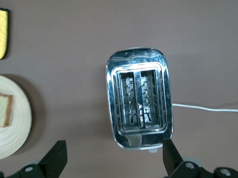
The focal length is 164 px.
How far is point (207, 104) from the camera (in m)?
0.558
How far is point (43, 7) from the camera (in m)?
0.579
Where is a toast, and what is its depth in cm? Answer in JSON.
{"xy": [0, 108], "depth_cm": 58.1}
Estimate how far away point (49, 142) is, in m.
0.591
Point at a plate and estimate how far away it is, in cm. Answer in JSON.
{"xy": [11, 141], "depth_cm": 57.8}
